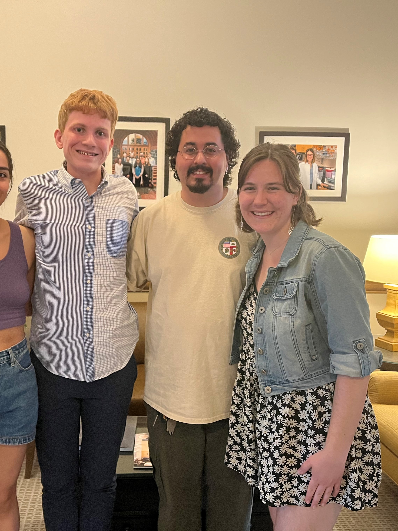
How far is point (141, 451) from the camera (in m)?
2.078
